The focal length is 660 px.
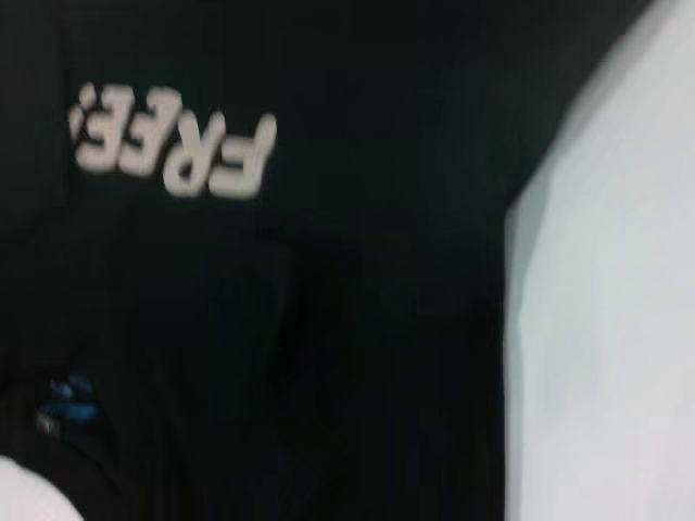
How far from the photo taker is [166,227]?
0.373 metres

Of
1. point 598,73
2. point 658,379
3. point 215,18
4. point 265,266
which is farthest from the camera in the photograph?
point 215,18

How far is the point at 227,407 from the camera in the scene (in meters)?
0.322

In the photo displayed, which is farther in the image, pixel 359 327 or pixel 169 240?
pixel 169 240

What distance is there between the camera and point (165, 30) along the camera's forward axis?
42.3 centimetres

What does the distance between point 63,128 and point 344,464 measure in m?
0.301

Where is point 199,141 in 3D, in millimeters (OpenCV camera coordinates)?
(-89, -69, 381)

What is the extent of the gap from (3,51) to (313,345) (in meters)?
0.364

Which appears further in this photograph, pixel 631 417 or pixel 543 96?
pixel 543 96

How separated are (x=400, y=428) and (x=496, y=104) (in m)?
0.151

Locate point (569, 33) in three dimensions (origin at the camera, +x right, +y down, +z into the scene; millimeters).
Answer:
(95, -102, 295)

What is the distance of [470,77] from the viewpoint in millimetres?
311

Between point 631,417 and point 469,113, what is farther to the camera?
point 469,113

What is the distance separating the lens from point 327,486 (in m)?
0.289

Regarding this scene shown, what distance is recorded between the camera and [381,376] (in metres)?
0.291

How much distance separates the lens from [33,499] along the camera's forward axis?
363 millimetres

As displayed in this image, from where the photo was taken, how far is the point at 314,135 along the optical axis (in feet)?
1.131

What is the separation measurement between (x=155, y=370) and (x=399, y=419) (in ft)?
0.462

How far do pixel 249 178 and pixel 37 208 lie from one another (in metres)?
0.167

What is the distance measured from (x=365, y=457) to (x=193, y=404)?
0.322ft

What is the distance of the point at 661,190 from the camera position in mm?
260

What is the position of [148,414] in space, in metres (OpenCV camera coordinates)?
(-0.107, 0.079, 0.343)

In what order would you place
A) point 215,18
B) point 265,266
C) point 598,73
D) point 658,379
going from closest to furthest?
point 658,379, point 598,73, point 265,266, point 215,18
